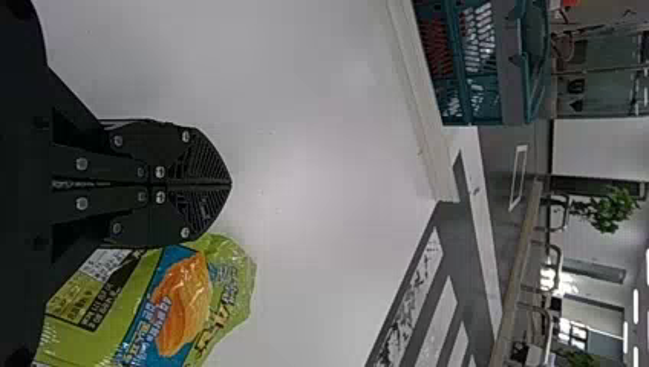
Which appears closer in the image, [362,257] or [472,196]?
[362,257]

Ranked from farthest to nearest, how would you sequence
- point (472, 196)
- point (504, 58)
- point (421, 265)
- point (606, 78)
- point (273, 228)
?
point (606, 78) → point (472, 196) → point (421, 265) → point (504, 58) → point (273, 228)

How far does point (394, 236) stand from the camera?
1.746 ft

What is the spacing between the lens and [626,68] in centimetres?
740.9

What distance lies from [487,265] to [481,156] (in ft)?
5.561

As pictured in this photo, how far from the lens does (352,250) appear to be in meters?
0.440

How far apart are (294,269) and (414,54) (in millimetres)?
335

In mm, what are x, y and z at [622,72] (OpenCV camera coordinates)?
(6638, -2490, 7488)

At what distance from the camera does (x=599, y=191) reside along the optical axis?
9.087 metres

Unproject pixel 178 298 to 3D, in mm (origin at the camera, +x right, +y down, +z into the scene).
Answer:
(-91, 70, 199)

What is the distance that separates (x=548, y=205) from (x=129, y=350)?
30.176ft

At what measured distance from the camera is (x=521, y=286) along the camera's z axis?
618.1 centimetres

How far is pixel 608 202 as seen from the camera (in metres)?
6.628

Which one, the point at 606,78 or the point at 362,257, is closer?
the point at 362,257

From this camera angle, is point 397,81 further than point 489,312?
No

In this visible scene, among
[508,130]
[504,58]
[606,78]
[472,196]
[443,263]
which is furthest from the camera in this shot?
[606,78]

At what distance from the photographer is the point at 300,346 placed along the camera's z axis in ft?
1.221

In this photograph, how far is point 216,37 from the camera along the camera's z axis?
0.260m

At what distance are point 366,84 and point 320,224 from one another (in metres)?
0.192

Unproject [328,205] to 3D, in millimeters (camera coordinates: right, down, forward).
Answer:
(-2, 28, 390)

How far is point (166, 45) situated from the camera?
231mm

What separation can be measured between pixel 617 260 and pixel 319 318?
530.14 inches
